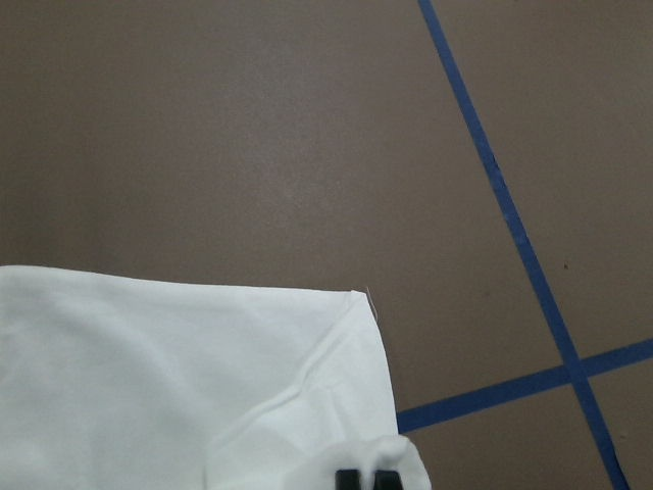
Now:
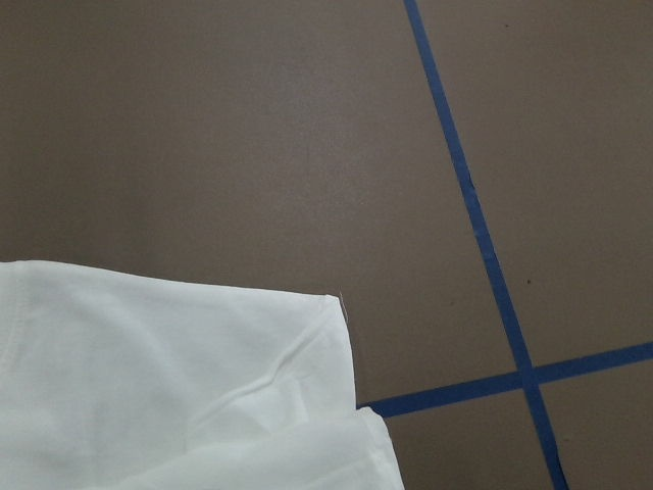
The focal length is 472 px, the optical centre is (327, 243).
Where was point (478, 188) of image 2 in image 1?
[502, 169]
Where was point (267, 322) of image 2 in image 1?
[288, 324]
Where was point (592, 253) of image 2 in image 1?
[626, 234]
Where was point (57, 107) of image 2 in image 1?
[29, 90]
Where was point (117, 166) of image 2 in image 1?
[104, 155]
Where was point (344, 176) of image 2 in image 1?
[360, 159]
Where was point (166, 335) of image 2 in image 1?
[173, 346]
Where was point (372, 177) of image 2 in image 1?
[391, 160]
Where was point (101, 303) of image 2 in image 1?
[93, 313]
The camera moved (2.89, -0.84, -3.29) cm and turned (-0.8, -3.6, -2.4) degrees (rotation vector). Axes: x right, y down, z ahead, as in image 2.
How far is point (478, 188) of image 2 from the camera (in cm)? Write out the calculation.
Match in image 1: (502, 169)
Lens distortion: small
Without the rotation = (502, 169) rotated by (0.8, 3.6, 2.4) degrees = (540, 168)
Disparity in x = 540 − 478 = 62 px
Pixels from centre = 540 − 327 = 213 px
Depth = (focal length × move right − pixels from centre × move ahead) ÷ disparity = (472 × 2.89 − 213 × (-3.29)) ÷ 62 = (1364.08 − (-700.77)) ÷ 62 = 2064.85 ÷ 62 = 33.3 cm
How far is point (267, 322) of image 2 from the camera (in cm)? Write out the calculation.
Match in image 1: (288, 324)
Lens distortion: small
Without the rotation = (288, 324) rotated by (0.8, 3.6, 2.4) degrees = (315, 316)
Disparity in x = 315 − 267 = 48 px
Pixels from centre = 315 − 327 = -12 px
Depth = (focal length × move right − pixels from centre × move ahead) ÷ disparity = (472 × 2.89 − (-12) × (-3.29)) ÷ 48 = (1364.08 − 39.48) ÷ 48 = 1324.6 ÷ 48 = 27.6 cm
